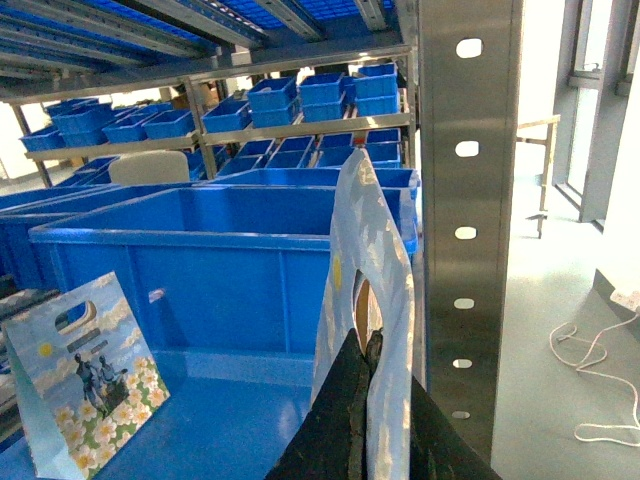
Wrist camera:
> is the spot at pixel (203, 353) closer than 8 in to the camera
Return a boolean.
false
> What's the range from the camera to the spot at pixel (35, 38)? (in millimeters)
727 mm
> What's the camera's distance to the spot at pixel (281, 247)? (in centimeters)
43.4 cm
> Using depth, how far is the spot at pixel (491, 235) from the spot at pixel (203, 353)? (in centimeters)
37.6 cm
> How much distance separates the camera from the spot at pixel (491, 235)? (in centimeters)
26.0 cm
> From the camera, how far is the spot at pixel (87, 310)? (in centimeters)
38.7 cm
